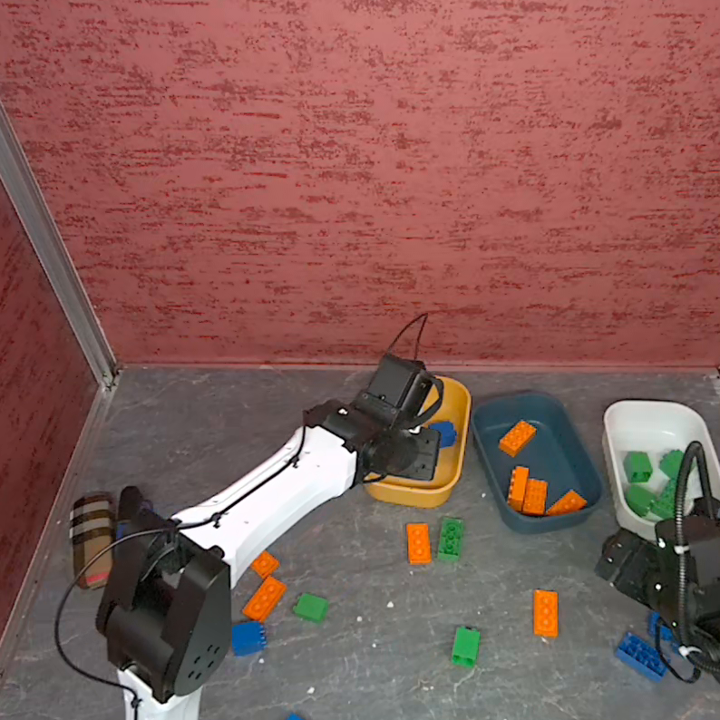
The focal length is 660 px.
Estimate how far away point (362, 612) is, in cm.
93.5
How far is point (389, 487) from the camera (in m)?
0.998
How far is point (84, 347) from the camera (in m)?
1.200
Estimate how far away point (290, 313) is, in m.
1.172
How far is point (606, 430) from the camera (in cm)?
107.7
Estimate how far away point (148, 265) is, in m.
1.095
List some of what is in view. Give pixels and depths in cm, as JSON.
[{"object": "orange lego upright", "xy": [420, 548], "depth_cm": 99.4}, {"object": "orange lego", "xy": [261, 604], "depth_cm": 93.6}, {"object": "orange lego stacked centre", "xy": [517, 483], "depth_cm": 104.7}, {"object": "green lego upside down", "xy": [452, 530], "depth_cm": 100.3}, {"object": "orange small lego", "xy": [535, 502], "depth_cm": 104.1}, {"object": "orange lego", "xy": [571, 501], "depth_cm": 104.3}]
